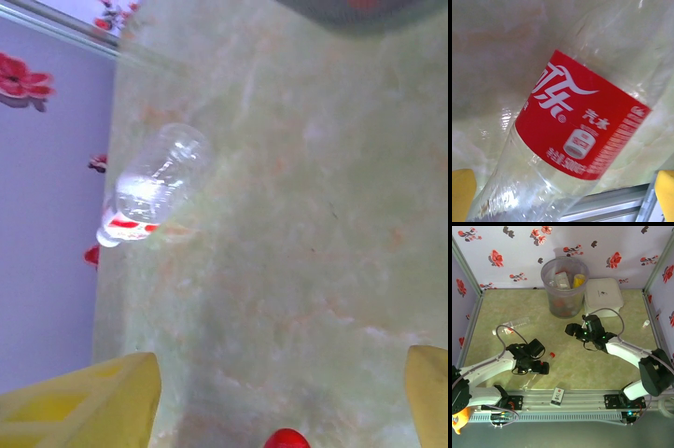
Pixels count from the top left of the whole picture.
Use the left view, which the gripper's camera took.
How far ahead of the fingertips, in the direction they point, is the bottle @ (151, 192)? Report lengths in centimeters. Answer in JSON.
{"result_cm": 29.0}

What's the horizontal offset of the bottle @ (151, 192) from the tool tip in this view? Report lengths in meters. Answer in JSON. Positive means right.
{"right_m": -0.131}

